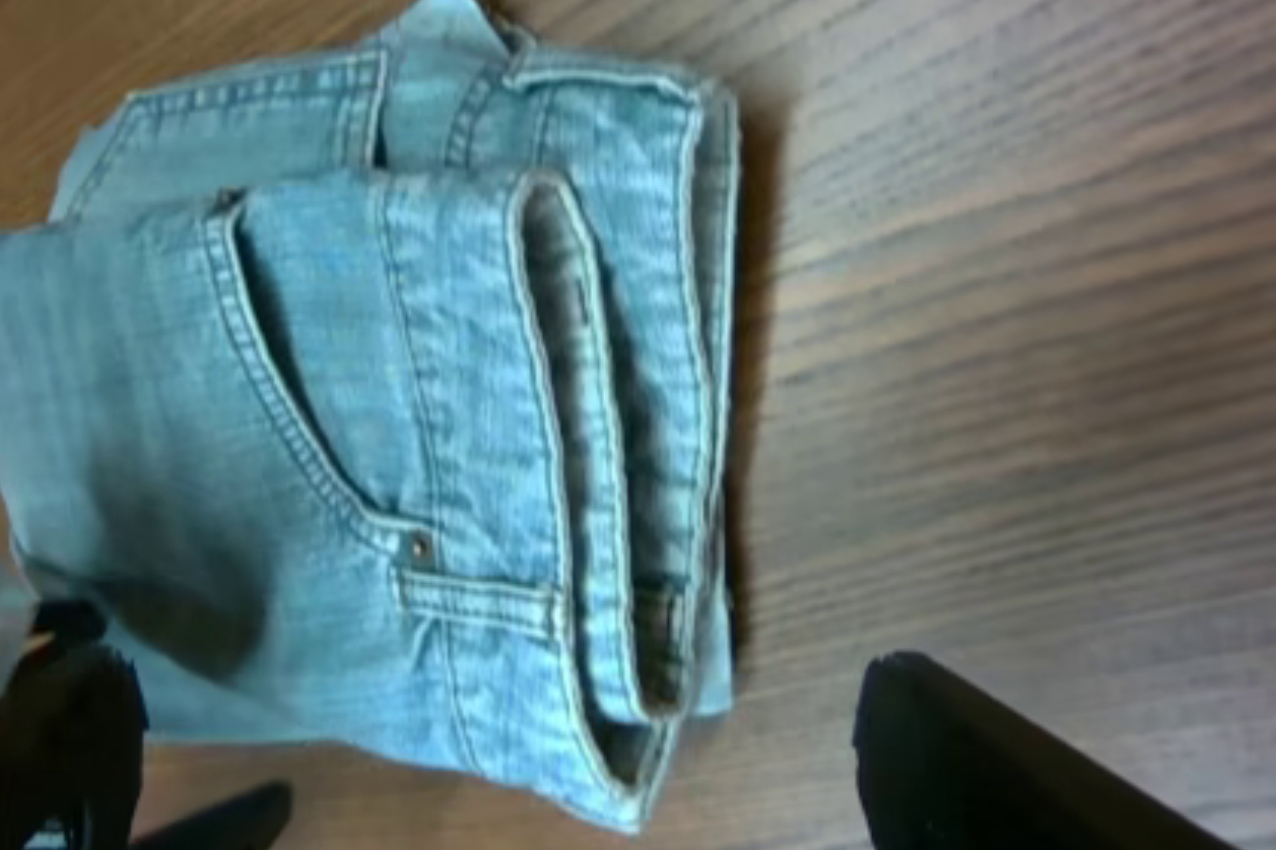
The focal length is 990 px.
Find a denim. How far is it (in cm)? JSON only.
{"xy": [345, 330], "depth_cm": 25.4}
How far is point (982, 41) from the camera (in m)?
0.24
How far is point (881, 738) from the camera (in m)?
0.09
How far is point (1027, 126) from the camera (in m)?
0.24
